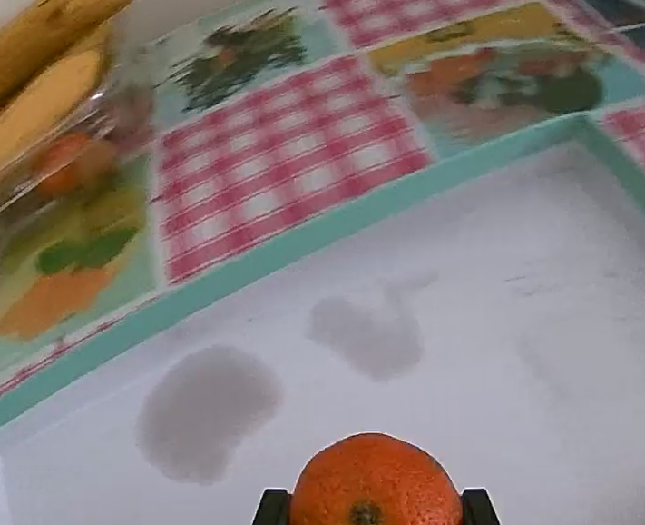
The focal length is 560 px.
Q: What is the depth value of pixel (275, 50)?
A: 31.7 cm.
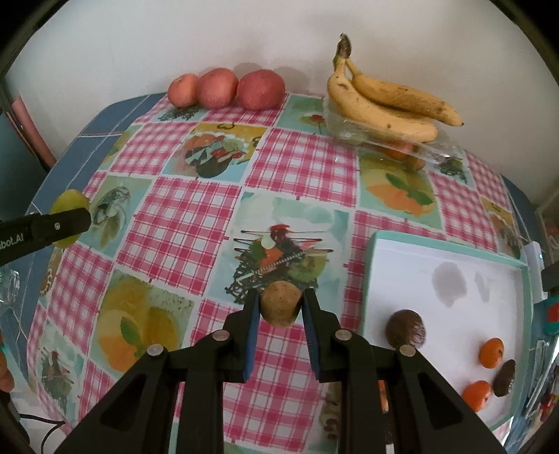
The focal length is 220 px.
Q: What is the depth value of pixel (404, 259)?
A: 18.1 cm.
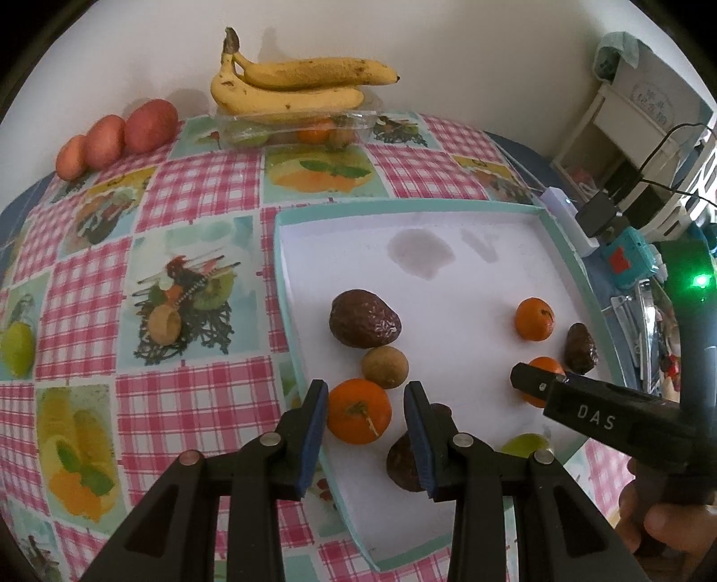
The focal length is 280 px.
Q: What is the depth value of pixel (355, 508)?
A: 12.8 cm.
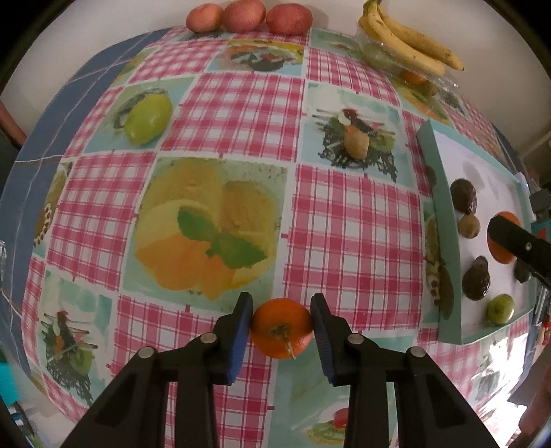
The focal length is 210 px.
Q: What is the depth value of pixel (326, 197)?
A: 15.1 cm.
